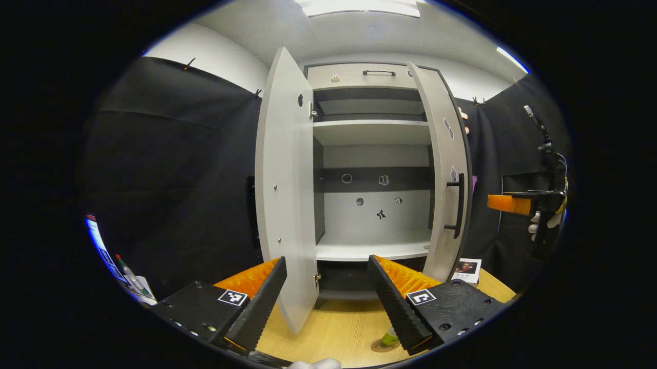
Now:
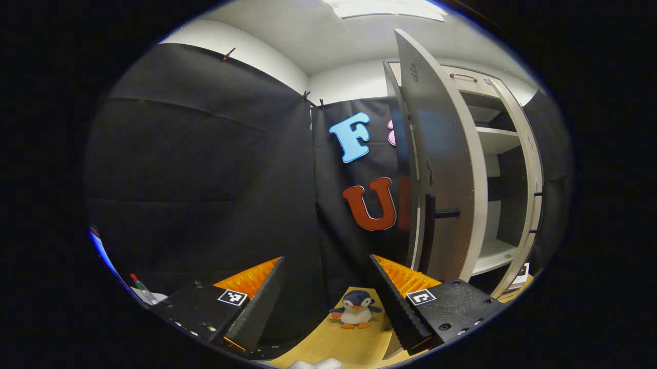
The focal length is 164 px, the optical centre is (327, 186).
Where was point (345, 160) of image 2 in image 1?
hidden
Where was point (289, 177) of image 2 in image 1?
[237, 167]
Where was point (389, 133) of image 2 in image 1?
hidden
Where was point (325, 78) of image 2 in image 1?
hidden
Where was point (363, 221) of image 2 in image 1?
hidden
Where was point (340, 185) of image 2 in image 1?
hidden
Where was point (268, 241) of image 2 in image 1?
[219, 222]
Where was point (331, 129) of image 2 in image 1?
hidden
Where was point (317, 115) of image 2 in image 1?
hidden
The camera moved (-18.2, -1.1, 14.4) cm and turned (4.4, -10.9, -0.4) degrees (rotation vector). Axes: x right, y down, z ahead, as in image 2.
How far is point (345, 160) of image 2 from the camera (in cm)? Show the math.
Same point in image 1: hidden, so can't triangulate
Depth ~ 105.4 cm
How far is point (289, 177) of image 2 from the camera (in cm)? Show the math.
Same point in image 1: (237, 167)
Lens distortion: too large to triangulate
Depth ~ 91.7 cm
